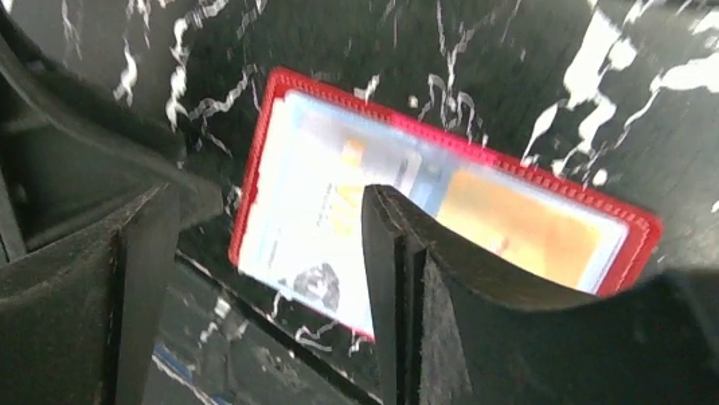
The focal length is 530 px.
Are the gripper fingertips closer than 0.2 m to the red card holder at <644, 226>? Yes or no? yes
